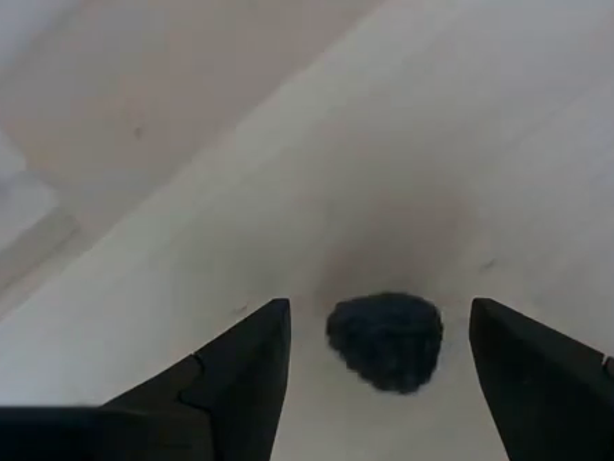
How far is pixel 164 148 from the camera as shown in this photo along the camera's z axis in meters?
0.12

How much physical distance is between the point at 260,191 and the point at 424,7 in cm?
6.1

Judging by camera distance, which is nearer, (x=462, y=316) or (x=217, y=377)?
(x=217, y=377)

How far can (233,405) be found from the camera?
0.07 m

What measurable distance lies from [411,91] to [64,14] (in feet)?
0.29

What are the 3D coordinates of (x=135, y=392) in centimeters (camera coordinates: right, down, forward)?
(-2.4, 2.3, 6.3)

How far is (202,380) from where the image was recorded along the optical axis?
6.6 centimetres

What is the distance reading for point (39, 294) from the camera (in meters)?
0.12

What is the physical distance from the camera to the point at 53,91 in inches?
4.66

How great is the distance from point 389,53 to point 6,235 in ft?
0.37

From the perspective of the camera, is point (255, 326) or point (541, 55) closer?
point (255, 326)

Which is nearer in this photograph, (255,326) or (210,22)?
(255,326)

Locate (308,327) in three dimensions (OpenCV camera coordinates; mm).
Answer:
(1, 26, 119)

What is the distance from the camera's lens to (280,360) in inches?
3.65

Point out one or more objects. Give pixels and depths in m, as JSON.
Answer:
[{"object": "bumpy berry", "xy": [387, 341], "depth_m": 0.110}]

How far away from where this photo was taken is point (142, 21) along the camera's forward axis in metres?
0.12

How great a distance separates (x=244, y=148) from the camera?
11.6 centimetres

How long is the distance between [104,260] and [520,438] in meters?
0.11
